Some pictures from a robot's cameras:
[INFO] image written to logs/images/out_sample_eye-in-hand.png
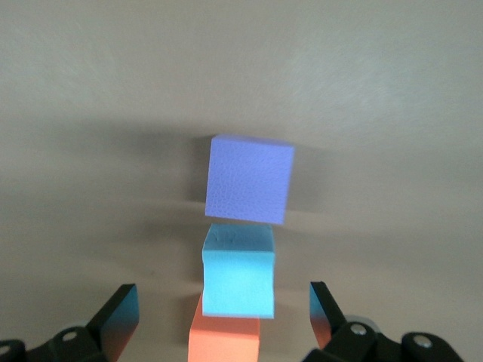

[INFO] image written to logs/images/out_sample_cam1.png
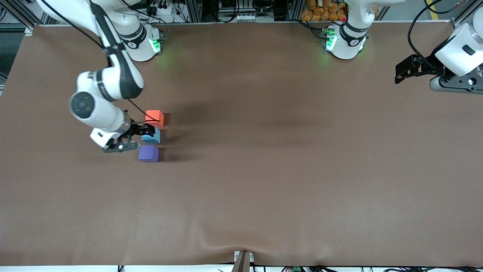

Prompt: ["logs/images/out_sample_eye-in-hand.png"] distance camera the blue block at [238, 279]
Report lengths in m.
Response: 0.222 meters

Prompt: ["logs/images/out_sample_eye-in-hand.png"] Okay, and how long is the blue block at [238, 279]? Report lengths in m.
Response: 0.075 meters

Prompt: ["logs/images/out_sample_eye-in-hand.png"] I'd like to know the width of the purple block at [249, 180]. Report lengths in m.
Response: 0.061 meters

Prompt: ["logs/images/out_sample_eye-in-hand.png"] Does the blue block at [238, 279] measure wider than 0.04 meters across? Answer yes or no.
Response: yes

